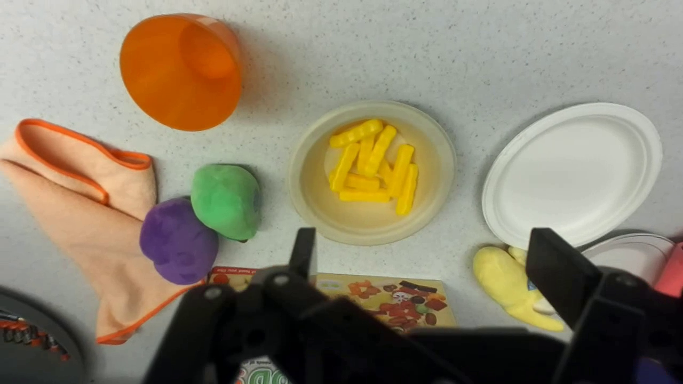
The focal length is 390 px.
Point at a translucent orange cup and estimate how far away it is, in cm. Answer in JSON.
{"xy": [181, 64], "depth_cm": 32.7}
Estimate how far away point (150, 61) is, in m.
0.285
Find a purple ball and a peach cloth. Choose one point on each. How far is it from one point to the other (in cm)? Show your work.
Purple ball: at (179, 241), depth ≈ 36.6 cm
Peach cloth: at (84, 183), depth ≈ 38.1 cm
Gap in the image plane ≈ 11.3 cm
Depth gap = 38.1 − 36.6 = 1.5 cm
Total distance = √(gap in the image plane² + depth gap²) = √(11.3² + 1.5²) = 11.4 cm
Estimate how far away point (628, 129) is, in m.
0.374
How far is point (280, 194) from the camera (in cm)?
41.3
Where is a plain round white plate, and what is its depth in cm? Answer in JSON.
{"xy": [574, 171], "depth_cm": 40.8}
